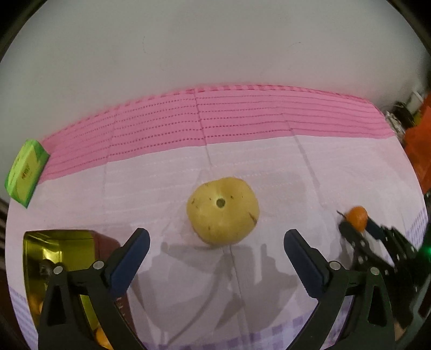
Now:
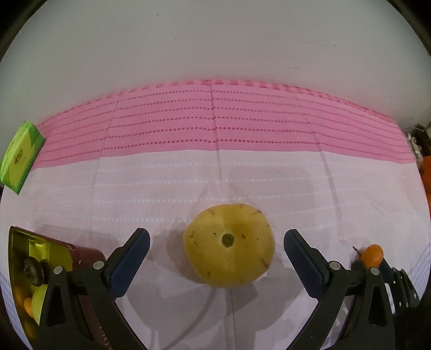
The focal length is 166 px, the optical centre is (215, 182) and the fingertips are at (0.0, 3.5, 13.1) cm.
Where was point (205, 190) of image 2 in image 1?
[200, 175]
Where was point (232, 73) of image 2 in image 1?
[213, 81]
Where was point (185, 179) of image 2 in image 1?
[183, 169]
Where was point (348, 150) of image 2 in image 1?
[322, 132]
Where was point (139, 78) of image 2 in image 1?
[133, 93]
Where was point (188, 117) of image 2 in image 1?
[179, 122]
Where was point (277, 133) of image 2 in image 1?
[254, 126]
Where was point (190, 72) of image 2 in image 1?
[176, 84]
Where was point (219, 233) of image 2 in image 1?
[213, 198]
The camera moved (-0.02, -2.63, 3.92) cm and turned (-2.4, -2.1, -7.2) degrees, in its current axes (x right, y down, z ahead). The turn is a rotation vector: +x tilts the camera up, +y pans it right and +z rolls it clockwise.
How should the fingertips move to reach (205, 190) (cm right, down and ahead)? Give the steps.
In image 1: (200, 175)
Lens distortion: small
Corrected for the turn = (200, 175) rotated by (2.4, 2.1, 7.2) degrees = (207, 167)
Parallax in y = 167 − 190 = -23 px
Pixels from centre = 167 − 182 = -15 px
Depth = (focal length × move down − pixels from centre × move ahead) ÷ parallax = (166 × (-2.63) − (-15) × 3.92) ÷ (-23) = (-436.58 − (-58.8)) ÷ (-23) = -377.78 ÷ (-23) = 16.4 cm
Right of the camera = (x − centre x) × depth ÷ focal length = (205 − 215) × 16.4 ÷ 166 = -1.0 cm
Down from the camera = (y − centre y) × depth ÷ focal length = (190 − 182) × 16.4 ÷ 166 = 0.8 cm
Offset = (right, down, depth) − fingertips = (-1.0, 0.8, 16.4) − (0.0, 3.5, 13.1) = (-1.0, -2.7, 3.3) cm
Between the fingers? no
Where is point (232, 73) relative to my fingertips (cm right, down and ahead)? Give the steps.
In image 1: (213, 81)
Lens distortion: too large to triangulate
Depth ≈ 23.2 cm
Right of the camera ≈ 2.7 cm
Down from the camera ≈ -18.0 cm
Offset = (right, down, depth) − fingertips = (2.7, -18.0, 23.2) − (0.0, 3.5, 13.1) = (2.7, -21.5, 10.1) cm
Between the fingers? no
